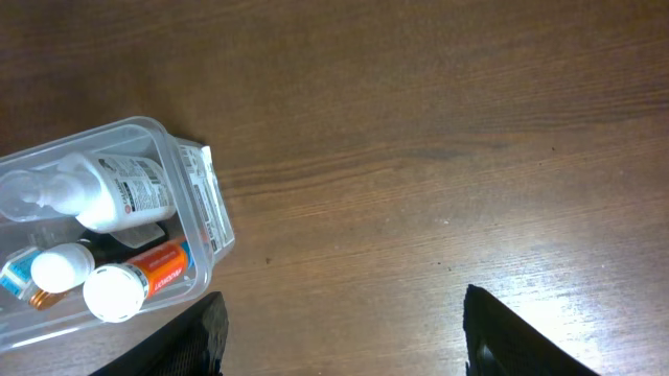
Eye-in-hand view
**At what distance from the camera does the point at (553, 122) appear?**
The depth is 31.2 cm.

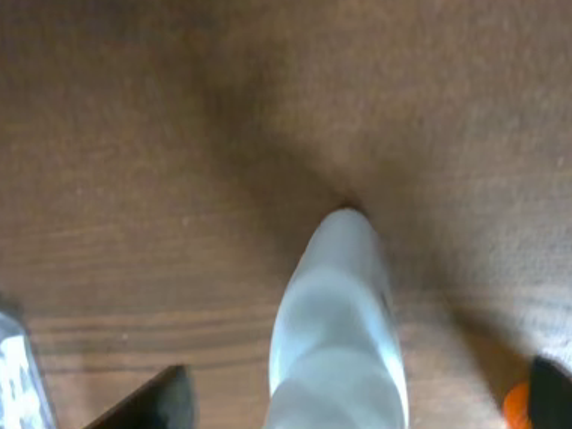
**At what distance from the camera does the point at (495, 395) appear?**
The depth is 20.4 cm.

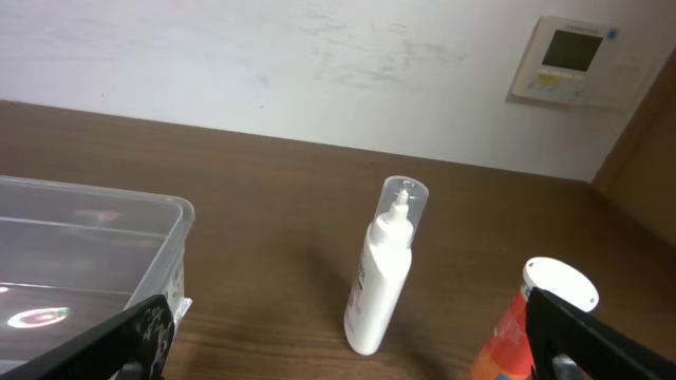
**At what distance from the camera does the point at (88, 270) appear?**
The depth is 27.7 cm.

